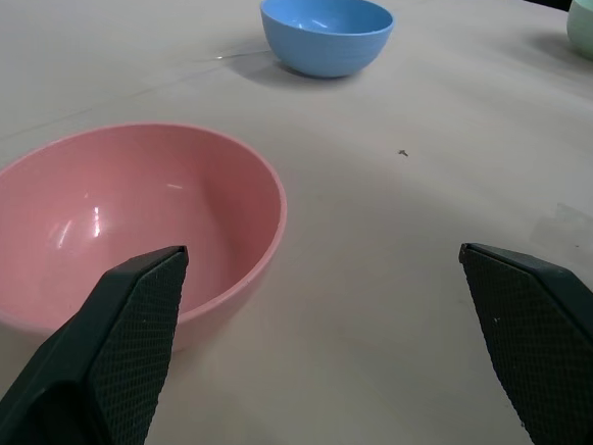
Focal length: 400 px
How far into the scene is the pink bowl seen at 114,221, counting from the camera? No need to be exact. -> approx. 9 inches
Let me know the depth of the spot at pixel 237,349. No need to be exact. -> approx. 7 inches
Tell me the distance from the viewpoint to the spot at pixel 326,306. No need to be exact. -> approx. 8 inches
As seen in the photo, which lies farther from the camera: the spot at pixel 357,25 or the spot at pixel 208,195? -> the spot at pixel 357,25
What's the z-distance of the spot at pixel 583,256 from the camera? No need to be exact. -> approx. 10 inches
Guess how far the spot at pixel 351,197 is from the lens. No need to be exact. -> approx. 10 inches
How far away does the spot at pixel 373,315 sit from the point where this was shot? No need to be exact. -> approx. 8 inches
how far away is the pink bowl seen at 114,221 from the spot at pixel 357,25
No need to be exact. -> approx. 13 inches
